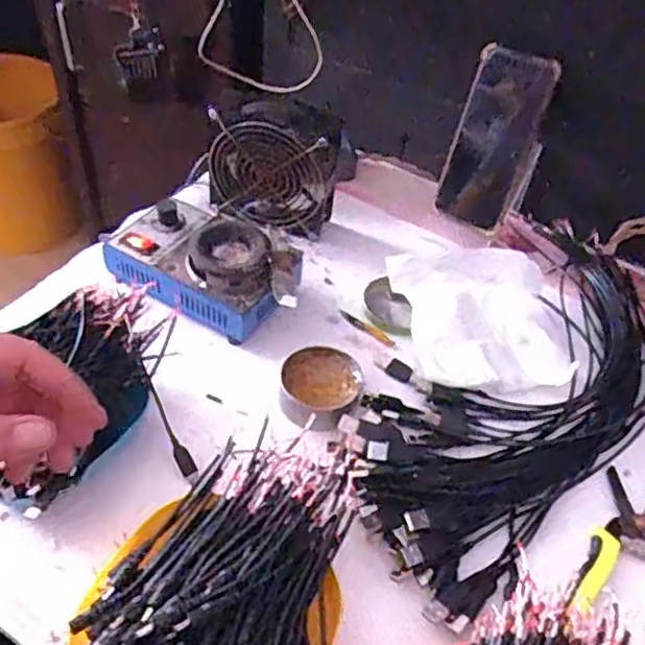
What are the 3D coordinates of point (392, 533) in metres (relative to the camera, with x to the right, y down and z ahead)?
(0.046, 0.138, 0.452)

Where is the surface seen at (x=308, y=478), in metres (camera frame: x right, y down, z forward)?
(-0.009, 0.098, 0.435)

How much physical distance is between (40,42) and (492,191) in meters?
0.839

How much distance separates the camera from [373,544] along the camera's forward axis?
1.453ft

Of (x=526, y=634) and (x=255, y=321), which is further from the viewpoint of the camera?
(x=255, y=321)

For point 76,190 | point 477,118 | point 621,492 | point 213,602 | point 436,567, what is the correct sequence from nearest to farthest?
point 213,602 → point 436,567 → point 621,492 → point 477,118 → point 76,190

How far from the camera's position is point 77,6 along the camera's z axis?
92.4 centimetres

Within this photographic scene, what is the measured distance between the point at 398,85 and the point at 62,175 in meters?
0.957

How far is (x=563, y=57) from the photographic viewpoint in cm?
64.0

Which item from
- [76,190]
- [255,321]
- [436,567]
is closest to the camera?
[436,567]

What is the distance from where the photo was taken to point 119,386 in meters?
0.501

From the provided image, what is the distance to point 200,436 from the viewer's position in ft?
1.707

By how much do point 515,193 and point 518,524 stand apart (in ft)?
1.201

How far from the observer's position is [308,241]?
68.4cm

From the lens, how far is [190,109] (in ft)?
3.325

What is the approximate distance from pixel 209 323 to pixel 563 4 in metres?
0.422

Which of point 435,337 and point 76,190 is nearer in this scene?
point 435,337

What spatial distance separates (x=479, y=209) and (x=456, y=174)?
0.045 m

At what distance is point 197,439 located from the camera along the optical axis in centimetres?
51.9

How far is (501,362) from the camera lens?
57.5 cm

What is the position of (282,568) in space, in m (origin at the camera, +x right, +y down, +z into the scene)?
(-0.023, 0.142, 0.398)

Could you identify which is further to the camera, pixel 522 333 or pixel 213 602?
pixel 522 333

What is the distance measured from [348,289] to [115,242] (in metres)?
0.211
